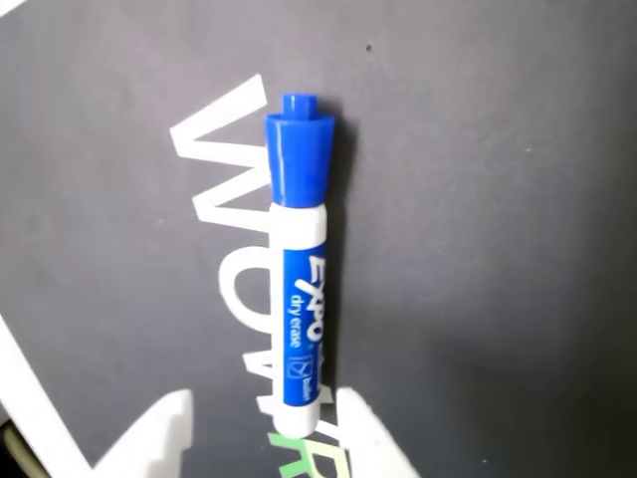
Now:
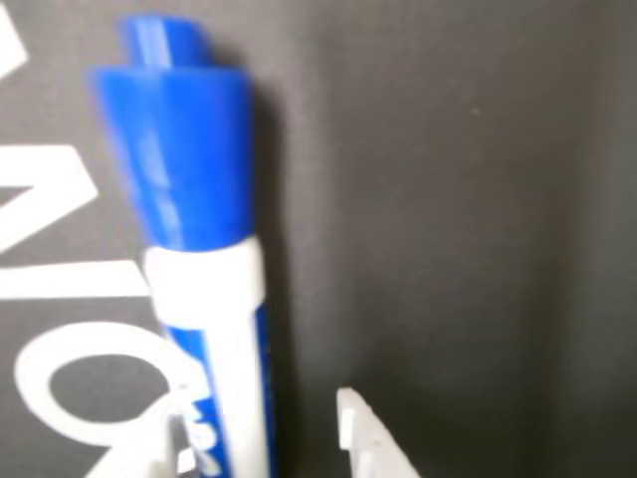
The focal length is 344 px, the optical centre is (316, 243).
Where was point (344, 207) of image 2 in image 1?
[416, 203]
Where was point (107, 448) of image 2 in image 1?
[252, 329]
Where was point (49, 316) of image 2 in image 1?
[242, 239]
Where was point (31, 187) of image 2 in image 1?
[250, 169]
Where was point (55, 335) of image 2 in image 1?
[243, 251]
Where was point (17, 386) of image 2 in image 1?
[217, 277]
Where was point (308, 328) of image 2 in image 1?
[382, 281]
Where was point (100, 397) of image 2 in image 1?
[256, 294]
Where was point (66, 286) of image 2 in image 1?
[254, 224]
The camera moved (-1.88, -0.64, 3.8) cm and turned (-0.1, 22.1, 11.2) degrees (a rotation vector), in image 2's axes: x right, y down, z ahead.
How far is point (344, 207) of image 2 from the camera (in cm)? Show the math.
Same point in image 1: (416, 203)
Lens distortion: small
Corrected for the turn = (416, 203) rotated by (0.1, -22.1, -11.2) degrees = (272, 198)
Disparity in x = 272 − 344 = -72 px
Pixels from centre = 272 − 316 = -44 px
Depth = (focal length × move right − pixels from centre × move ahead) ÷ disparity = (344 × (-1.88) − (-44) × 3.8) ÷ (-72) = (-646.72 − (-167.2)) ÷ (-72) = -479.52 ÷ (-72) = 6.7 cm
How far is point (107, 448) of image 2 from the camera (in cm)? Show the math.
Same point in image 1: (252, 329)
Lens distortion: small
Corrected for the turn = (252, 329) rotated by (0.1, -22.1, -11.2) degrees = (119, 368)
Disparity in y = 368 − 448 = -80 px
Pixels from centre = 368 − 243 = 125 px
Depth = (focal length × move down − pixels from centre × move ahead) ÷ disparity = (344 × (-0.64) − 125 × 3.8) ÷ (-80) = (-220.16 − 475) ÷ (-80) = -695.16 ÷ (-80) = 8.7 cm
